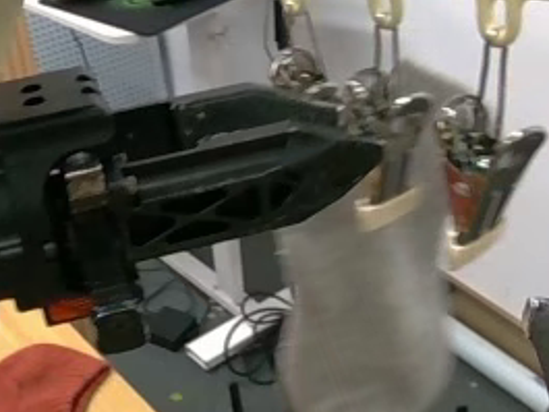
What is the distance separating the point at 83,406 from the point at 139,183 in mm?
277

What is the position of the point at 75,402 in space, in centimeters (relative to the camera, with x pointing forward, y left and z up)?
(43.5, 11.1, -10.9)

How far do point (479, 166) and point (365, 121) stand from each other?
0.03 m

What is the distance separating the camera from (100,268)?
7.66 inches

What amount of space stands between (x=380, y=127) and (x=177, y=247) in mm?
62

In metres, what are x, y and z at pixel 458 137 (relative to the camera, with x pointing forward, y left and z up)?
(0.214, -0.046, 0.017)

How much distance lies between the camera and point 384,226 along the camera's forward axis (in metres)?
0.23

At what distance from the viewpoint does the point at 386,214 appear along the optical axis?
0.23 metres

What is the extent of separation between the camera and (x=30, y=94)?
0.639 feet

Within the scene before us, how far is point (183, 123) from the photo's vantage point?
22.3 cm

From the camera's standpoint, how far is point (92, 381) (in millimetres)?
450

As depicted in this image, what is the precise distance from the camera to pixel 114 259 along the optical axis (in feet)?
0.64

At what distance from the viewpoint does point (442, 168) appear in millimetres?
226

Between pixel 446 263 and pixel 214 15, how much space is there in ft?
3.02

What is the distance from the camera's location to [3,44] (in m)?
0.17

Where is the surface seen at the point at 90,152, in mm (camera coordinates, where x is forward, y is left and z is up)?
(189, 44, 13)
